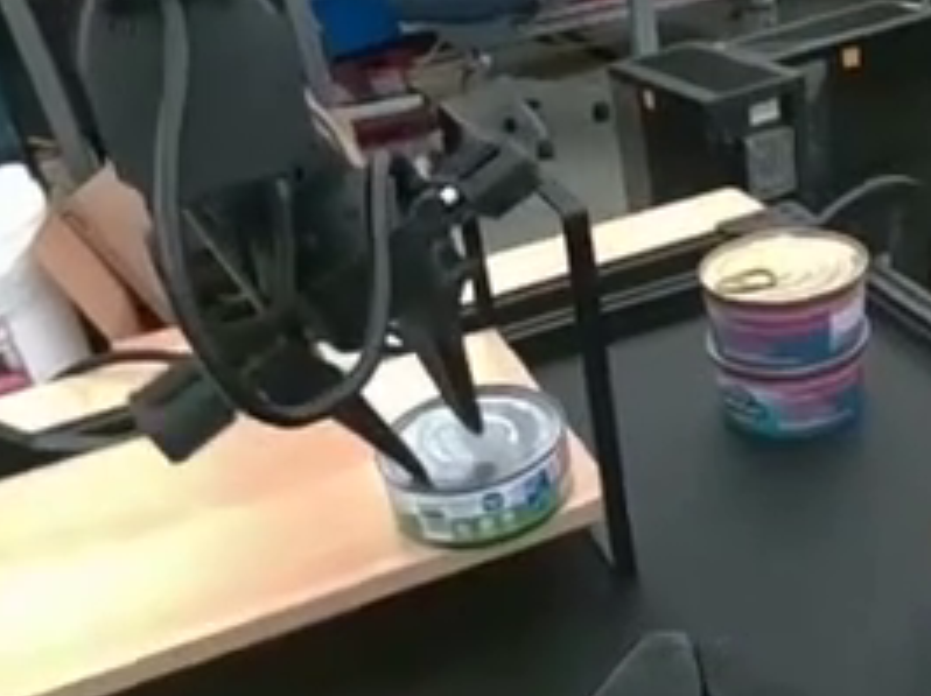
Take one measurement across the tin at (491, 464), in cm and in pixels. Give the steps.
Actual size ≈ 8.0 cm
Edges: (390, 491), (570, 443)
Size in the image = √((570 − 390)² + (491 − 443)²) = 186 px
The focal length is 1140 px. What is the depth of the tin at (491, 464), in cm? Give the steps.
Depth = focal length × actual size / size in the image = 1140 × 8.0 / 186 = 49.0 cm
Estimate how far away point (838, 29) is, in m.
2.482
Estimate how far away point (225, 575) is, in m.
0.502
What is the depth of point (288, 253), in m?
0.388
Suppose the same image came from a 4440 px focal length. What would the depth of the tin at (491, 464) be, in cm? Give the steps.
Depth = focal length × actual size / size in the image = 4440 × 8.0 / 186 = 191.0 cm
